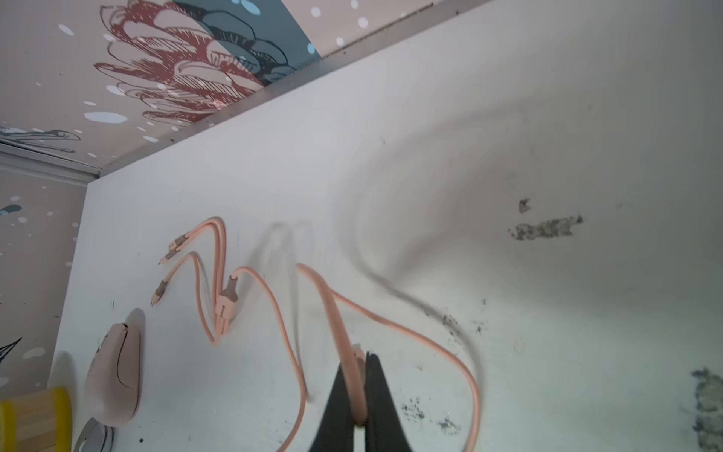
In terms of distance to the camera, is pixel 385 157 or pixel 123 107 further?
pixel 123 107

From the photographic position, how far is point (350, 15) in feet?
0.743

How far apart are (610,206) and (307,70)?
27.6 centimetres

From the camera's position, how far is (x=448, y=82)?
0.565ft

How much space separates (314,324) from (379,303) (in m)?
0.058

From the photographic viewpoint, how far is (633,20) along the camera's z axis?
12.9cm

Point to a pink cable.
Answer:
(344, 333)

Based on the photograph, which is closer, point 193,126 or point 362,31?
point 362,31

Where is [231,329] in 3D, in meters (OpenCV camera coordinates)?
(-0.122, 0.095, 0.242)

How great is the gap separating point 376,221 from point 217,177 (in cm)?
21.4

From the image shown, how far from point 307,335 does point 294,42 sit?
0.848 feet

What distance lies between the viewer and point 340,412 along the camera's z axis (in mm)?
67

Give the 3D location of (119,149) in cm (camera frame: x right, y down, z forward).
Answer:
(-45.6, -13.1, 48.1)

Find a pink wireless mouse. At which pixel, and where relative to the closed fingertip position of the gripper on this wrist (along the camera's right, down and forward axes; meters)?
(114, 380), offset (-0.286, 0.120, 0.199)

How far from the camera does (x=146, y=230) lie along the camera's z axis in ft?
1.188

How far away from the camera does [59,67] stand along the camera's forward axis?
0.981 ft

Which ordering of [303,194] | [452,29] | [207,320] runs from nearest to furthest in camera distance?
[452,29] → [303,194] → [207,320]

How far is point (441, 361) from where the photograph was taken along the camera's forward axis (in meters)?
0.148

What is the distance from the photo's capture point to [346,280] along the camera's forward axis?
0.188m
